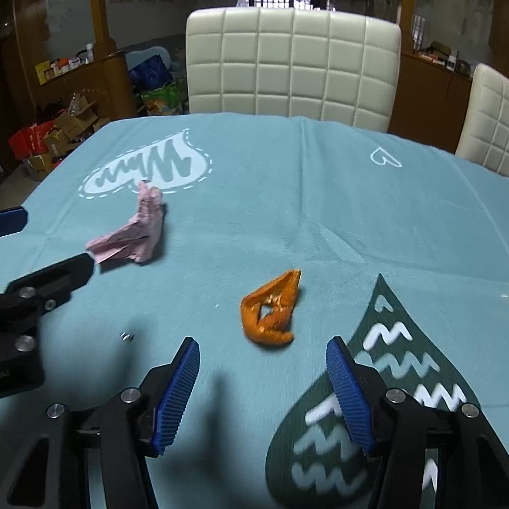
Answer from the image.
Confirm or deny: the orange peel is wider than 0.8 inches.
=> yes
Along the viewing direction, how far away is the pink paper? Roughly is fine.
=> approximately 7 inches
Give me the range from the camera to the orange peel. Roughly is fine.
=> approximately 6 inches
